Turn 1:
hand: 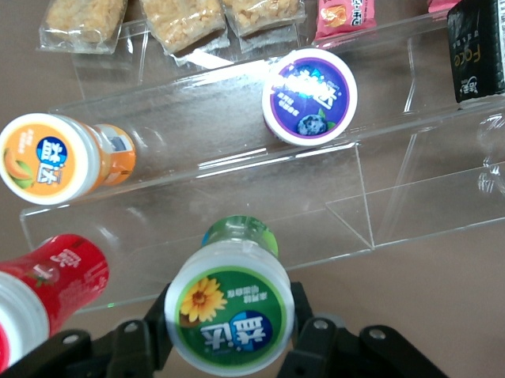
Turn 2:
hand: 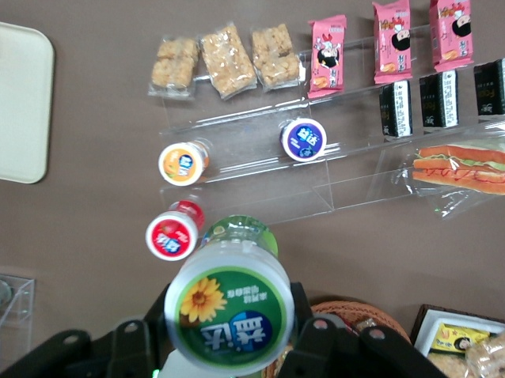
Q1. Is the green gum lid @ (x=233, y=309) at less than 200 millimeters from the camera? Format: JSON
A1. {"answer": true}

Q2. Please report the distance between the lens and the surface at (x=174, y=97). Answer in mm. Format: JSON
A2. {"answer_mm": 540}

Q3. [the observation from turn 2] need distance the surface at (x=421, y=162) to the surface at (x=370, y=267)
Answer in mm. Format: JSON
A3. {"answer_mm": 280}

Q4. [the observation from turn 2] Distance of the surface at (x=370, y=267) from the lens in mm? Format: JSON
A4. {"answer_mm": 600}

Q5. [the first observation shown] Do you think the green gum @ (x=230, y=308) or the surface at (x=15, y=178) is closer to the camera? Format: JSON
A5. {"answer": "green gum @ (x=230, y=308)"}

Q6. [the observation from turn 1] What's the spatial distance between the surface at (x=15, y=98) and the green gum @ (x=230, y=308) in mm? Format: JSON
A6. {"answer_mm": 374}

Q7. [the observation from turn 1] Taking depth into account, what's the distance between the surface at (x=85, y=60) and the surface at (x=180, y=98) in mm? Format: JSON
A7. {"answer_mm": 115}

